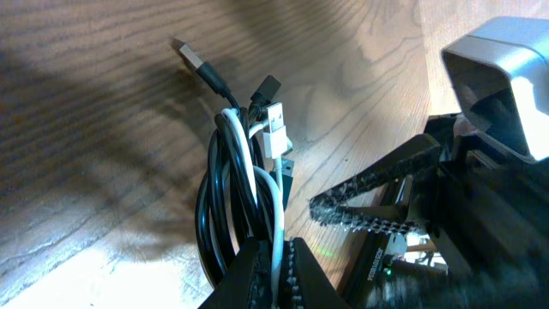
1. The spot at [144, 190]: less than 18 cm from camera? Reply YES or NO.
YES
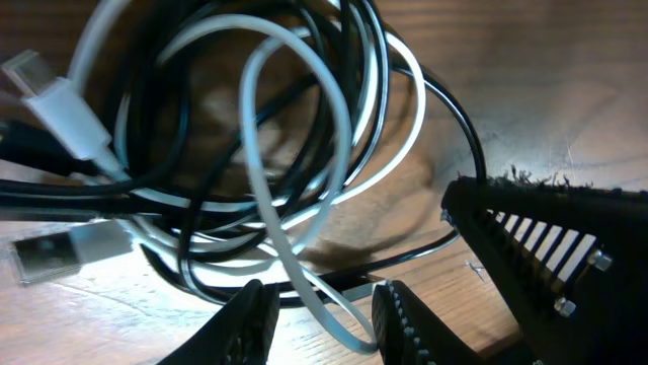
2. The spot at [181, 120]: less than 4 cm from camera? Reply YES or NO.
NO
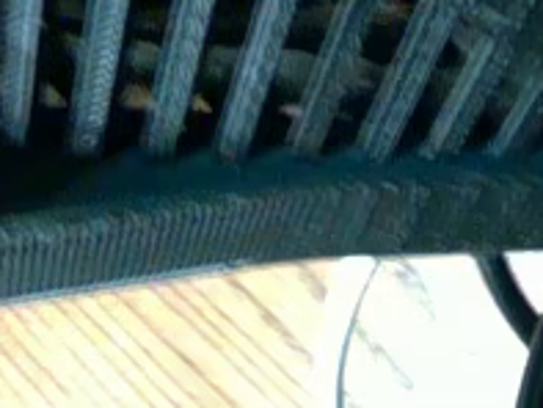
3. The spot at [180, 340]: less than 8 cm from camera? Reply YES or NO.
NO
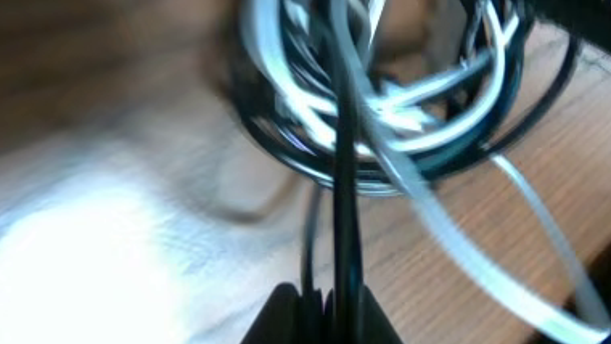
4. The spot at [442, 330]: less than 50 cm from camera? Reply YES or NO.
YES
